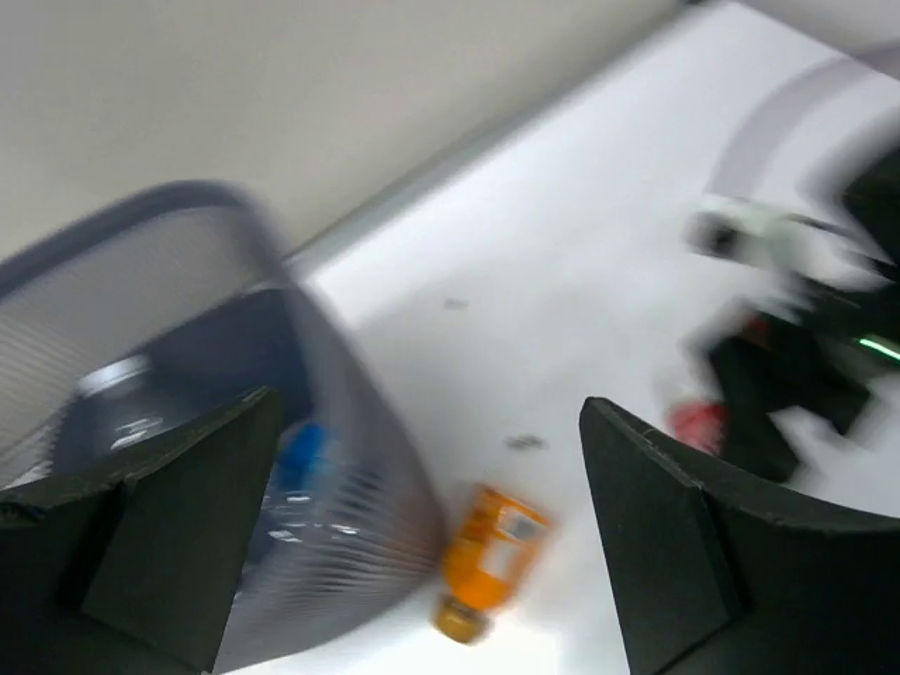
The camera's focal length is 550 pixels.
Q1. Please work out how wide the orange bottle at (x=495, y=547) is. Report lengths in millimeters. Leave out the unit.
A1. 57

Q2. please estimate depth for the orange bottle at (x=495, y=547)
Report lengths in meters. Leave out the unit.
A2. 0.41

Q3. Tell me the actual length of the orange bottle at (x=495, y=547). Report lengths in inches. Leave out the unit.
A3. 4

